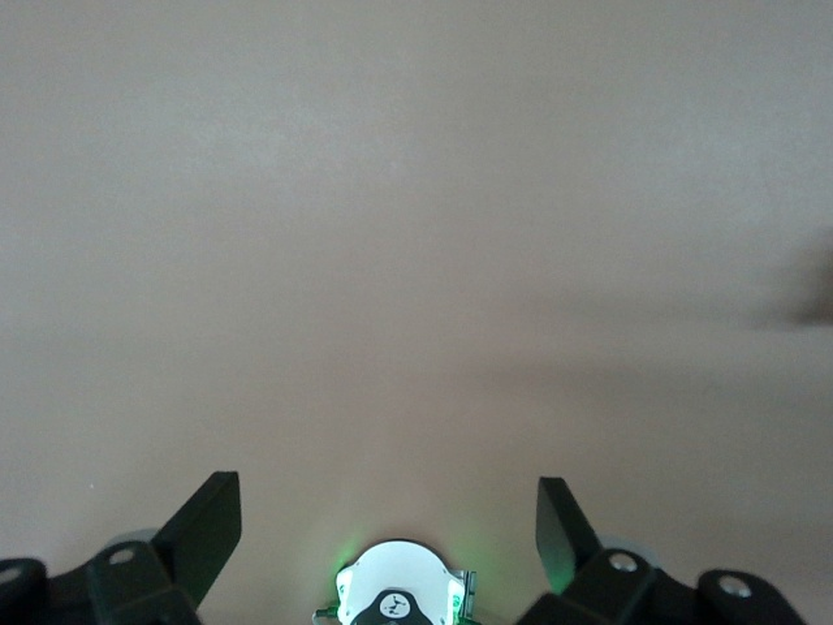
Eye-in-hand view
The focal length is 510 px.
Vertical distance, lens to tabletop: 62 cm
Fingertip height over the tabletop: 48 cm
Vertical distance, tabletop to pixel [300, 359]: 0 cm
